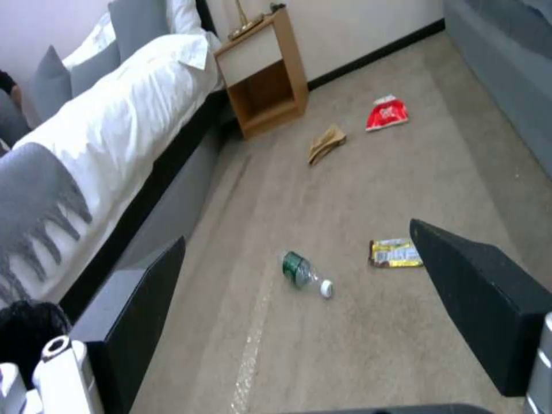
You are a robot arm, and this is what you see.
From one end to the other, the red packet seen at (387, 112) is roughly 14.8 centimeters.
